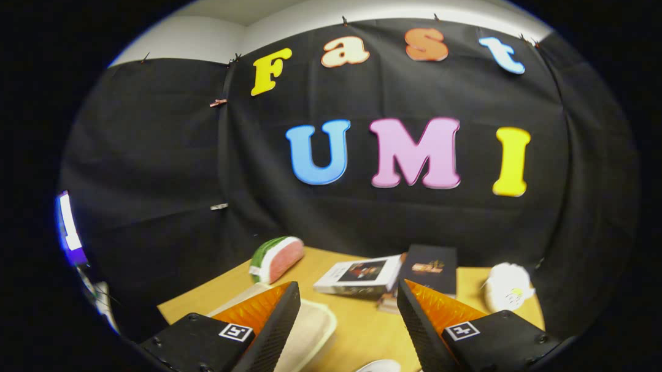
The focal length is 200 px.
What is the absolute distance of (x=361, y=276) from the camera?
0.53 meters

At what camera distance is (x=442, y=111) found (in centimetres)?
67.4

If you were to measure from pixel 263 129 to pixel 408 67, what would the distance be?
83.8cm

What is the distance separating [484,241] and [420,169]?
48.5 centimetres

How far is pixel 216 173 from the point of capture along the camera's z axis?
3.670ft

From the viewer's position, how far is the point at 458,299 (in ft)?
1.39

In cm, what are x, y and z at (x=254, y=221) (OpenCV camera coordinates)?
(-45.3, 23.1, 111.4)

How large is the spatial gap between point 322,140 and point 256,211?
0.61 m

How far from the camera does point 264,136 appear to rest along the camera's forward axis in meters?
1.08

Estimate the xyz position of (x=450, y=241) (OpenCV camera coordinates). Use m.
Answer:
(0.518, 0.275, 0.737)

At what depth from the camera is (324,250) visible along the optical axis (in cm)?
88.2

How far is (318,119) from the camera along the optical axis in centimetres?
91.2

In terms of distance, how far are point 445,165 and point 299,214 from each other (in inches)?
28.78

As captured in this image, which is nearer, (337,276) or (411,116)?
(337,276)

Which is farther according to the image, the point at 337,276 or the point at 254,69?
the point at 254,69

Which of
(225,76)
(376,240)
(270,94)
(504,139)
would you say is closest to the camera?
(504,139)

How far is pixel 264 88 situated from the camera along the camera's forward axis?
40.36 inches
